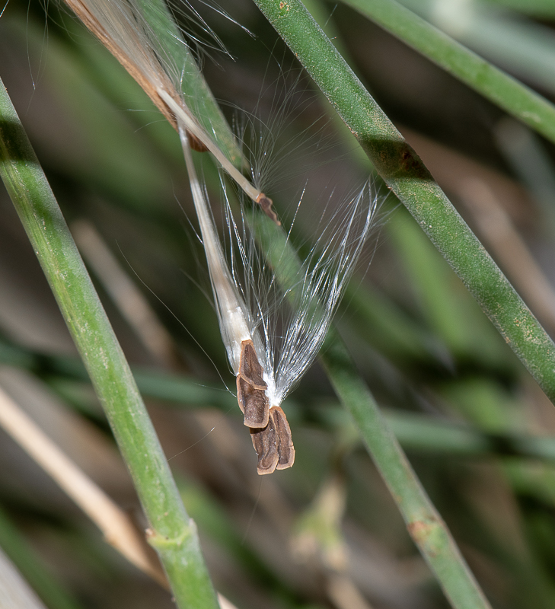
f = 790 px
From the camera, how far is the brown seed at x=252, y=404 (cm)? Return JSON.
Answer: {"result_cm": 6.6}
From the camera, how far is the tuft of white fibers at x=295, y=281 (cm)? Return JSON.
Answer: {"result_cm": 7.4}
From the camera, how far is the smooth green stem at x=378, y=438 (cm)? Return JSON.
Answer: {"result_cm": 7.5}
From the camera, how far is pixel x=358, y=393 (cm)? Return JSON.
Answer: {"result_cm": 7.4}
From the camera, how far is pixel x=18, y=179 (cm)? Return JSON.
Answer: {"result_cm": 6.1}
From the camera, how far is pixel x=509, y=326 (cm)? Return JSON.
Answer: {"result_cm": 6.2}
